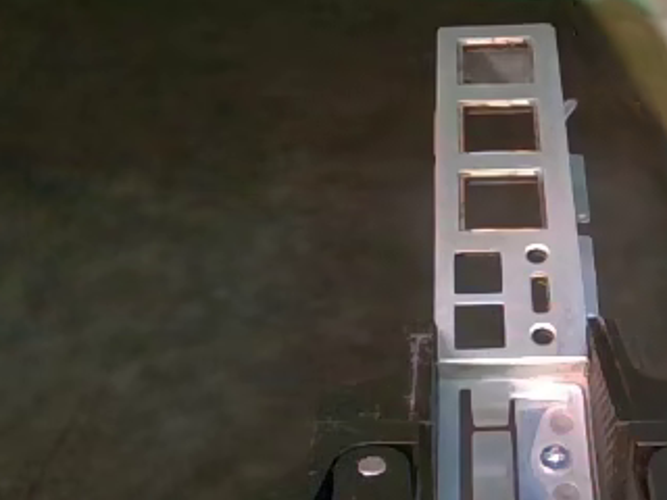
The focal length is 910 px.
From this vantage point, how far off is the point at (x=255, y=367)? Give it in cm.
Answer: I'd estimate 26.5 cm.
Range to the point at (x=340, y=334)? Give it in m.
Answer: Somewhere near 0.282 m.
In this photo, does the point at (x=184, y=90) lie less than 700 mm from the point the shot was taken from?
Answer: Yes
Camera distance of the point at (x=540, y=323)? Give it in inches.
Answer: Roughly 6.2 in.
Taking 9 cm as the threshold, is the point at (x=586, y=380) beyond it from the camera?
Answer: Yes
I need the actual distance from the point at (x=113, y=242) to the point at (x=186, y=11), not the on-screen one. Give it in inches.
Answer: Estimated: 4.1 in.
